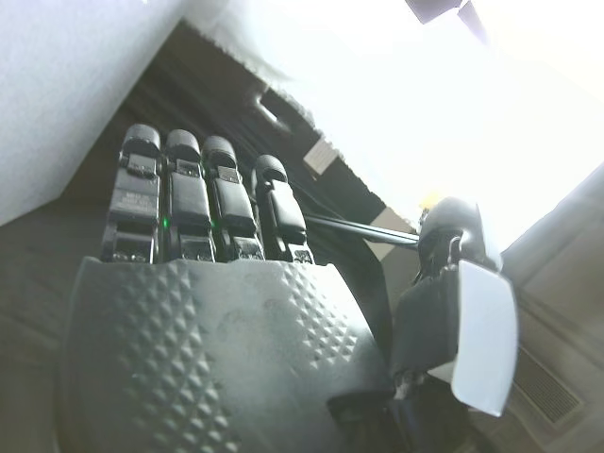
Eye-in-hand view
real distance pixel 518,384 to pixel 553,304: 0.38 m.
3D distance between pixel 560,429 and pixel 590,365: 0.29 m.
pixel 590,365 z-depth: 1.22 m.
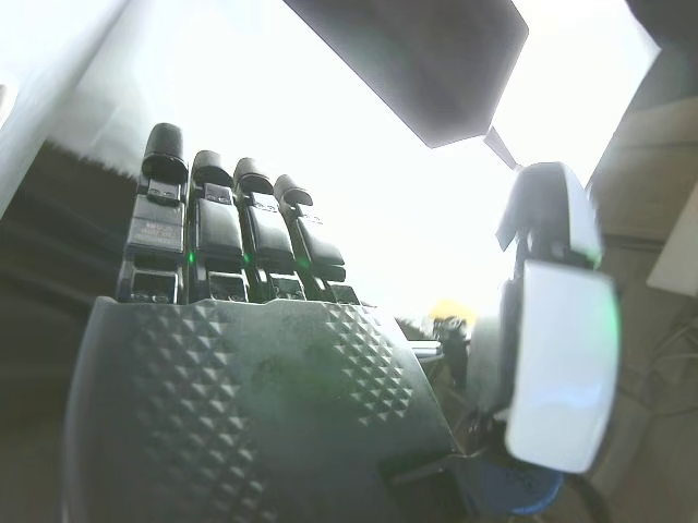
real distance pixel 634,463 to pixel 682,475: 0.18 m.
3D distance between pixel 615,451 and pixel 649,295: 0.62 m.
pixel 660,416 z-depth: 1.35 m.
